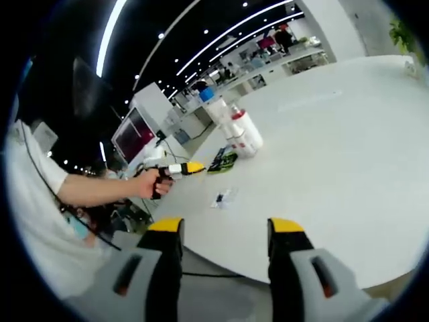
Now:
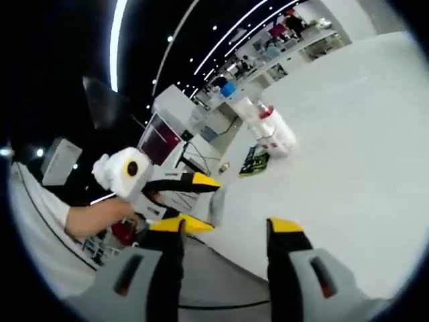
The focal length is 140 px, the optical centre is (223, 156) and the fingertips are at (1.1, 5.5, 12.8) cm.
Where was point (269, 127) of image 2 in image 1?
[239, 128]
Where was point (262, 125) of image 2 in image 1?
[233, 125]
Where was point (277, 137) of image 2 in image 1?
[245, 137]
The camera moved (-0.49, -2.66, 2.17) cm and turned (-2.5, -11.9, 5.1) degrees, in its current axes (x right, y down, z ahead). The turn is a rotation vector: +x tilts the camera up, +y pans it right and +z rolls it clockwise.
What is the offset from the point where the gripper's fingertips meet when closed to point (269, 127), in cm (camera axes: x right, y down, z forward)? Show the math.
Same point in image 1: (239, 128)
Lens distortion: too large to triangulate
Estimated depth ≈ 33.2 cm
Right of the camera ≈ 11.5 cm
Down from the camera ≈ -7.3 cm
From the fingertips = (right, down, depth) - fingertips = (11.5, -7.3, 33.2) - (1.1, 5.5, 12.8) = (10.4, -12.8, 20.4) cm
Between the fingers? no
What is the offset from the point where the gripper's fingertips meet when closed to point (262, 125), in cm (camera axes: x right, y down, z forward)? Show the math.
Same point in image 1: (233, 125)
Lens distortion: too large to triangulate
Estimated depth ≈ 33.7 cm
Right of the camera ≈ 9.7 cm
Down from the camera ≈ -8.0 cm
From the fingertips = (right, down, depth) - fingertips = (9.7, -8.0, 33.7) - (1.1, 5.5, 12.8) = (8.6, -13.5, 20.9) cm
Between the fingers? no
